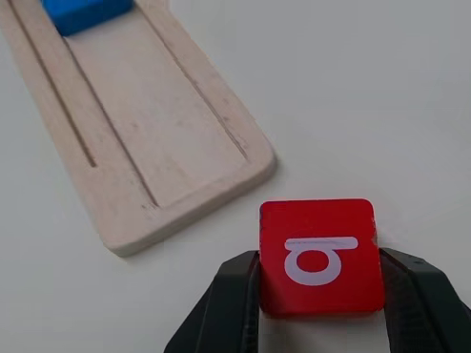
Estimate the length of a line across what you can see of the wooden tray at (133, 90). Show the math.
Real size ≈ 6.2 cm
Endpoints: (51, 132), (204, 56)
Size in the image = √((204 - 51)² + (132 - 56)²) = 171 px
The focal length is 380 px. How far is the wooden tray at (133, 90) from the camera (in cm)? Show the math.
Depth = focal length · real size / size in the image = 380 · 6.2 / 171 = 13.8 cm
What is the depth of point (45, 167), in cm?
12.6
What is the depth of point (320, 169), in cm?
12.8
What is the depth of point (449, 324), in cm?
6.5
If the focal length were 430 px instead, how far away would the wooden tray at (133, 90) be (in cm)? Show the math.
Depth = focal length · real size / size in the image = 430 · 6.2 / 171 = 15.6 cm
